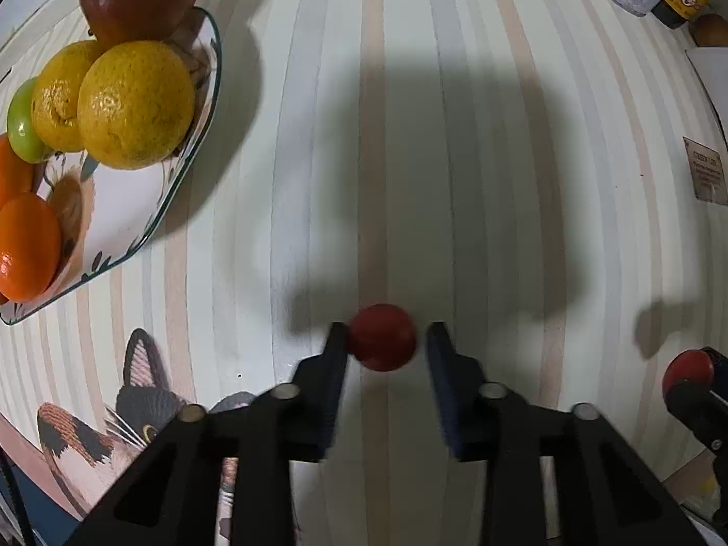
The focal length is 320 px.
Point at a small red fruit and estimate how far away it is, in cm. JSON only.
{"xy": [382, 336], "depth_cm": 11.6}
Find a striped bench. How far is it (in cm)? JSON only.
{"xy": [435, 103], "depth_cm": 14.6}
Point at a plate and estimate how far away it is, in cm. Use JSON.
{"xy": [124, 227], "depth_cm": 12.0}
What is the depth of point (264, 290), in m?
0.135
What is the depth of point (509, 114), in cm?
14.8
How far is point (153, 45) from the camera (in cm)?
8.3
